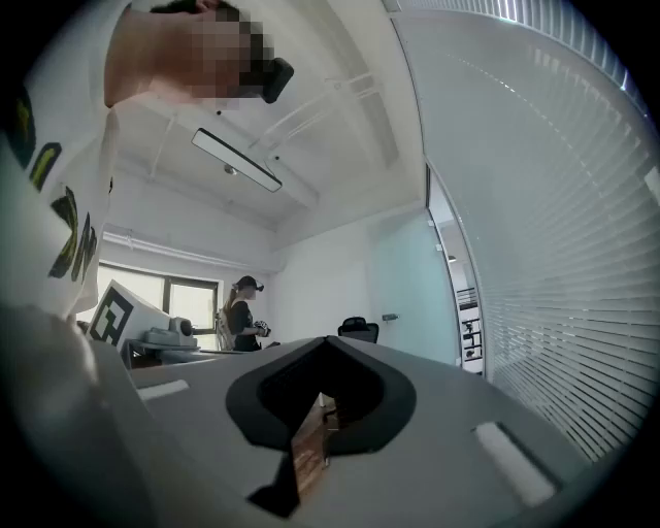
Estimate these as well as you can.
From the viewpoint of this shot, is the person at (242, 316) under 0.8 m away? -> No
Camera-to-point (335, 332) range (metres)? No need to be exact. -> 2.2 m
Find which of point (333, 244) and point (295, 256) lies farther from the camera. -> Point (295, 256)
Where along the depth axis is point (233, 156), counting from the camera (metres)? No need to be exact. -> 1.3 m
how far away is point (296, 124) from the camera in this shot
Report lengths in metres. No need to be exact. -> 1.6 m
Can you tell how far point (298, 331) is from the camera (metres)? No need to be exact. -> 2.6 m
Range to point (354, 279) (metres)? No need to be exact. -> 2.3 m
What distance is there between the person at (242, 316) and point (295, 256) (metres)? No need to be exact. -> 1.7 m
